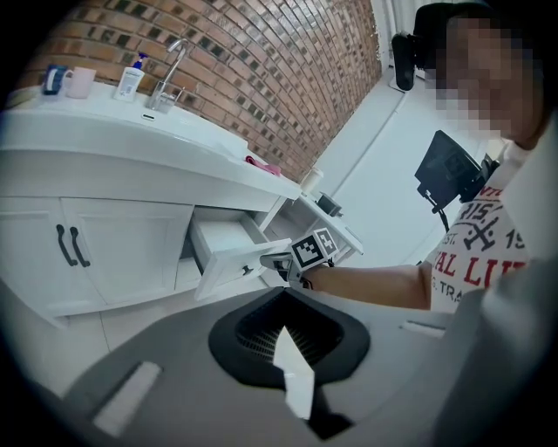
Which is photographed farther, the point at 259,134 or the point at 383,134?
the point at 383,134

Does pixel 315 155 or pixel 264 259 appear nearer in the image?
pixel 264 259

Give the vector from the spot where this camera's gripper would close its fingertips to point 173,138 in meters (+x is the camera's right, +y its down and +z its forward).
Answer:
(-0.175, -0.184, 0.041)

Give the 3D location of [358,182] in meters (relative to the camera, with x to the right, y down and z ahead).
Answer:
(0.846, -0.420, 1.274)

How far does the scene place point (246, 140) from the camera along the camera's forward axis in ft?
2.557

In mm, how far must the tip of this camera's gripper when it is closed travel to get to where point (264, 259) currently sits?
237

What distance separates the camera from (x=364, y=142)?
121.9 centimetres

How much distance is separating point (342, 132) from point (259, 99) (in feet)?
4.000

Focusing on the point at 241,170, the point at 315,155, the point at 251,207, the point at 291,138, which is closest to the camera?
the point at 241,170

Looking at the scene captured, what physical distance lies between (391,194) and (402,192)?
125mm

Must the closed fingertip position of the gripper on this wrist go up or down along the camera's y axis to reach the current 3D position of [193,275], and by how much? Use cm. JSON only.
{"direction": "down", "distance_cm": 17.5}

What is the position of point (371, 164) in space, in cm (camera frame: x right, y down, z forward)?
(98.9, -62.0, 119.5)

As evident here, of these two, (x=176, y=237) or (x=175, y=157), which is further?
(x=176, y=237)

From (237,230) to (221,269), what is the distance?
265mm

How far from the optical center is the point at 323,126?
1.140m

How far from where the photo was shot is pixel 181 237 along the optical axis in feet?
1.068

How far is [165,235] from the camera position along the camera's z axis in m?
0.279

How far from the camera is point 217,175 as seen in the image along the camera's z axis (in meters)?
0.253

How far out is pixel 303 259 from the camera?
0.849 ft

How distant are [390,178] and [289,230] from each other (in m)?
1.190

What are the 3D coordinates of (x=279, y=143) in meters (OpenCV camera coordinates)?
(-0.010, -0.634, 0.976)

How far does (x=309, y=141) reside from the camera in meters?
1.186

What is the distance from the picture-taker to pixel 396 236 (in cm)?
107.5

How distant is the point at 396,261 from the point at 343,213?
77.0cm

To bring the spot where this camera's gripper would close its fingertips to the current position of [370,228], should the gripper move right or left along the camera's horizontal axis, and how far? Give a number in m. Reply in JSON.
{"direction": "right", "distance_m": 0.925}

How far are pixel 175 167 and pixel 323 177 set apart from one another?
5.022 feet

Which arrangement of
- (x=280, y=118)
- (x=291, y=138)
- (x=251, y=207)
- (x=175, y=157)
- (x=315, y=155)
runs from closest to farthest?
(x=175, y=157)
(x=251, y=207)
(x=280, y=118)
(x=291, y=138)
(x=315, y=155)
